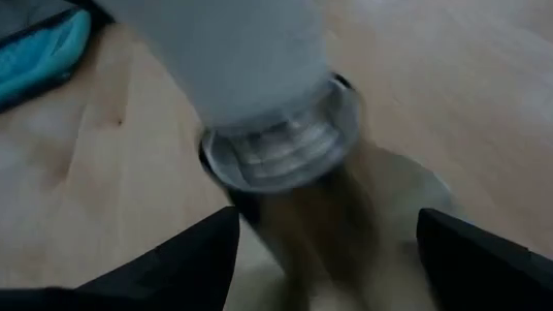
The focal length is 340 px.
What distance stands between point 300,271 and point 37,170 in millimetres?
228

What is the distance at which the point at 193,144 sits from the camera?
0.723 feet

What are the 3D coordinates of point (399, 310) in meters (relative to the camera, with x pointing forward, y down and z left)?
(0.116, 0.055, -0.044)

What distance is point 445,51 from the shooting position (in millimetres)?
201

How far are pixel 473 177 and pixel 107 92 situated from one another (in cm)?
30.0

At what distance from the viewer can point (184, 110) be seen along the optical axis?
0.250 meters

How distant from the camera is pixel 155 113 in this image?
10.27 inches

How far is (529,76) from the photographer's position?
6.55 inches

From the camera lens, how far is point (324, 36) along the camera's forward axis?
0.841 feet

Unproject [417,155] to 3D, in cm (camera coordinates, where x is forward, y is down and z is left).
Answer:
(15.8, 0.0, -6.8)

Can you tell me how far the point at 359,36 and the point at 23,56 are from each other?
36.3 cm

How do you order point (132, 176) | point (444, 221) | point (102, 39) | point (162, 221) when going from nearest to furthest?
point (444, 221)
point (162, 221)
point (132, 176)
point (102, 39)

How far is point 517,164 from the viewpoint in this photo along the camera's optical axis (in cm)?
13.8

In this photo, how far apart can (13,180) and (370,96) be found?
0.268m

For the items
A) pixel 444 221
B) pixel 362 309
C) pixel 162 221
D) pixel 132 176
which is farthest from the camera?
pixel 132 176

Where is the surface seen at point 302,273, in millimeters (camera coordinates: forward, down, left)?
(138, 49, -11)

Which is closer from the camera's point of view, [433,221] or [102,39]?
[433,221]

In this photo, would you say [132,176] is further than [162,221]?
Yes

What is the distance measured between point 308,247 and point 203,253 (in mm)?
75

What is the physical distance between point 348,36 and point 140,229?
19.0cm

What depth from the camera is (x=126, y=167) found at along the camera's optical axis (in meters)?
0.226

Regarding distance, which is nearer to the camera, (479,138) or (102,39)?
(479,138)

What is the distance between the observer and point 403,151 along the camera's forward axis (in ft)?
0.531
